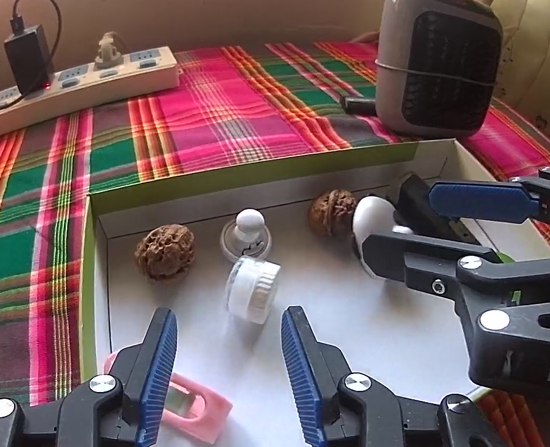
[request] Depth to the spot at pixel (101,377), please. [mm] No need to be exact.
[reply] 72 mm.
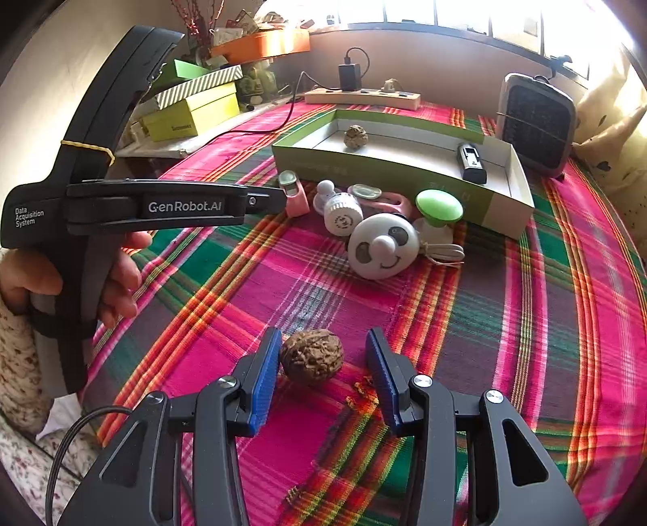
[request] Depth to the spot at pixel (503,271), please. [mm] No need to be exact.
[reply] 141 mm.
